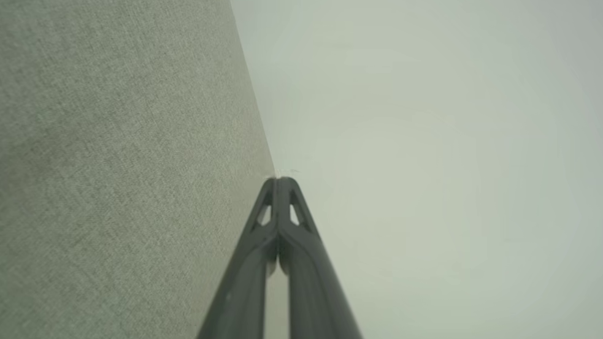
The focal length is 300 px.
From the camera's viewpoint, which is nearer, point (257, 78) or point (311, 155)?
point (257, 78)

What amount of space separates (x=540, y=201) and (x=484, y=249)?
0.545 feet

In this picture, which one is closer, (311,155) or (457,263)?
(311,155)

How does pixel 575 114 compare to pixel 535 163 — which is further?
pixel 535 163

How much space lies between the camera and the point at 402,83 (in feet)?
1.841

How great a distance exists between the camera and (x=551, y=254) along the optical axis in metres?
0.747

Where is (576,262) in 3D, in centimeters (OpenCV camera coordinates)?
(63.7, 21.5, 73.0)

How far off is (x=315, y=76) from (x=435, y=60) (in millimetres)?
211

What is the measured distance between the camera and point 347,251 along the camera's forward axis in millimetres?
828

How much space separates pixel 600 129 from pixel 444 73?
0.307 meters

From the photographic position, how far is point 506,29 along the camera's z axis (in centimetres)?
48.9

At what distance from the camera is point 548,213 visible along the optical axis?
68.3 cm

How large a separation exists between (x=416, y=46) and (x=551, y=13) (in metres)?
0.199

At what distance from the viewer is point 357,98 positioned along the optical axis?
586mm

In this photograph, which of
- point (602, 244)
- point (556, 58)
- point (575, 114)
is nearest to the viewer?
point (556, 58)

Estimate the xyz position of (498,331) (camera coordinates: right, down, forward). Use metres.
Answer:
(0.527, 0.435, 0.848)

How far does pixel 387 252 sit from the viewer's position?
0.784 meters

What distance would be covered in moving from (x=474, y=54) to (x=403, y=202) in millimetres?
341

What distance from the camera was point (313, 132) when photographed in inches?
25.23

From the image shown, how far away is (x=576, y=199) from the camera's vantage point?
2.154ft

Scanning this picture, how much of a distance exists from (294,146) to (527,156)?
1.509ft

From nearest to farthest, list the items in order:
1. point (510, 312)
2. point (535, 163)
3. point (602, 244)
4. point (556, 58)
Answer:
1. point (556, 58)
2. point (535, 163)
3. point (602, 244)
4. point (510, 312)

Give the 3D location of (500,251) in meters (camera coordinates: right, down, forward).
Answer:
(0.468, 0.192, 0.746)
